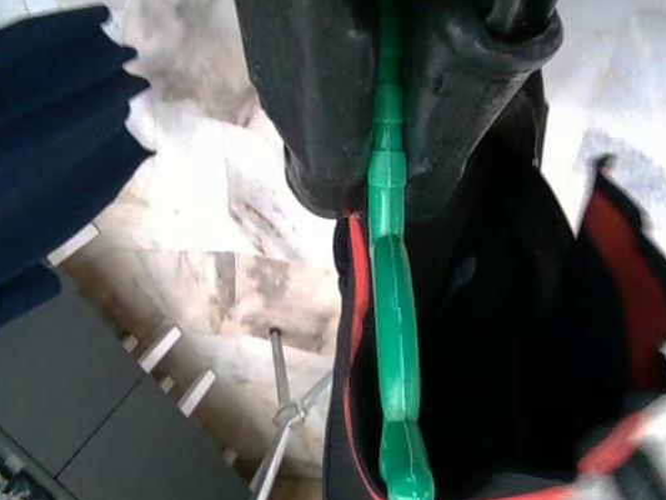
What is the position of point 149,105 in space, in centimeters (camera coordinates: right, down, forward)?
(-39.7, -31.1, 107.3)

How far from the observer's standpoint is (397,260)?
0.072 meters

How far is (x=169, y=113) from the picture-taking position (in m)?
1.064

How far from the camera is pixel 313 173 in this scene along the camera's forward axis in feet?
0.249

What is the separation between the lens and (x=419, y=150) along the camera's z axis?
0.070 metres

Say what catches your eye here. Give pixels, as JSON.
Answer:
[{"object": "green plastic hanger", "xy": [392, 350]}]

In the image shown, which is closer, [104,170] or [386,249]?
[386,249]

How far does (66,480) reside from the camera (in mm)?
1106

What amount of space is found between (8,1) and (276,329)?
0.983m

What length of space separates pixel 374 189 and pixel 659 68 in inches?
32.38

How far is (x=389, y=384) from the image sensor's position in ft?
0.249

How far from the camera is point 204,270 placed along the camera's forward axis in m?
1.341

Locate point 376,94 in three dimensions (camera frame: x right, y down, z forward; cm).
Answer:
(0.6, -2.1, 6.7)

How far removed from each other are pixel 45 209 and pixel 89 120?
15.9 cm

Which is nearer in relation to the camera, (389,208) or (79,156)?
(389,208)

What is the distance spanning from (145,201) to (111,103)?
0.481 meters

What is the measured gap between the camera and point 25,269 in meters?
0.788

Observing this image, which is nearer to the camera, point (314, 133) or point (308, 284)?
point (314, 133)
